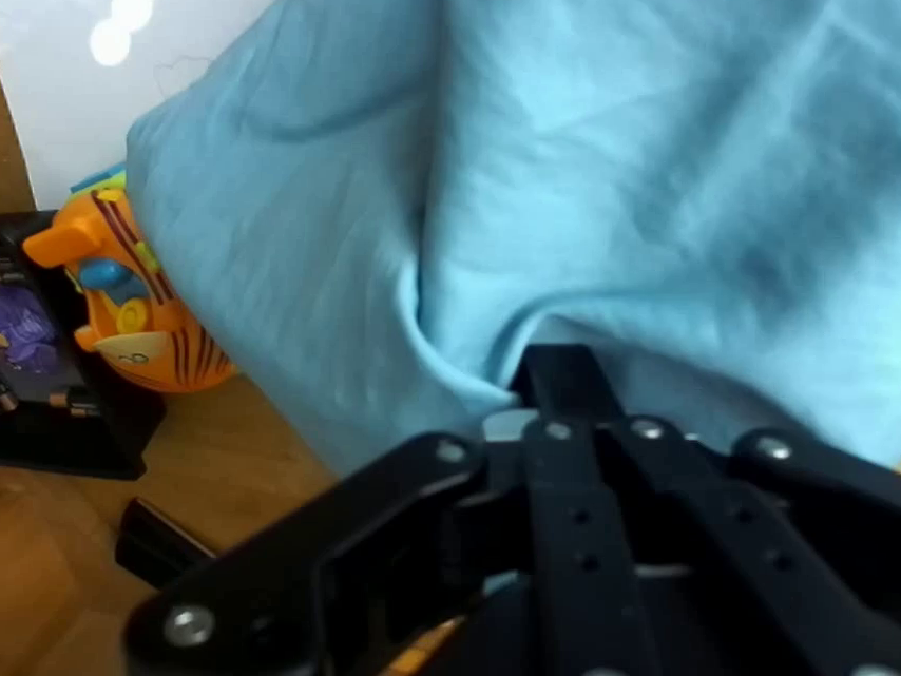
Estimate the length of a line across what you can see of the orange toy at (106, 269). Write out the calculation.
Real size ≈ 10.9 cm
Edge pixels: (66, 199), (177, 392)
Apparent size = √((177 − 66)² + (392 − 199)²) = 223 px
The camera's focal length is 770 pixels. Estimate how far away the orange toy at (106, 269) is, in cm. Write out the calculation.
Distance from the camera = focal length × real size / apparent size = 770 × 10.9 / 223 = 37.6 cm
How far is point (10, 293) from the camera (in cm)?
46.6
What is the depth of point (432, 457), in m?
0.118
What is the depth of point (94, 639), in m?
0.642
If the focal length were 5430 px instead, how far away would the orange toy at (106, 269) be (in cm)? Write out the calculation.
Distance from the camera = focal length × real size / apparent size = 5430 × 10.9 / 223 = 265.4 cm
